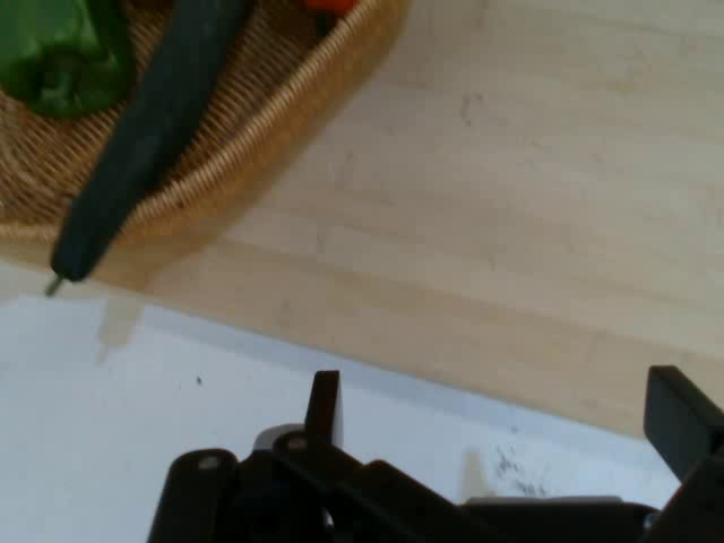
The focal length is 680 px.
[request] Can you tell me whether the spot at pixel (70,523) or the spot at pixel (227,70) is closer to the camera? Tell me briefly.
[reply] The spot at pixel (70,523) is closer.
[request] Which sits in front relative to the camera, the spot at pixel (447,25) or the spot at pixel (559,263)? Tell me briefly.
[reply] The spot at pixel (559,263) is nearer the lens.
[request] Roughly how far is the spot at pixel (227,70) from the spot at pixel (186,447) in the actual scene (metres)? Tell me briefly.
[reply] Somewhere around 0.227 metres.
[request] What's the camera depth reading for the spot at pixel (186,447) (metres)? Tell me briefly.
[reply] About 0.360 metres.
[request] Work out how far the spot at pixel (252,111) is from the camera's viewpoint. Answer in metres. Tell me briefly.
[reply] The depth is 0.415 metres.
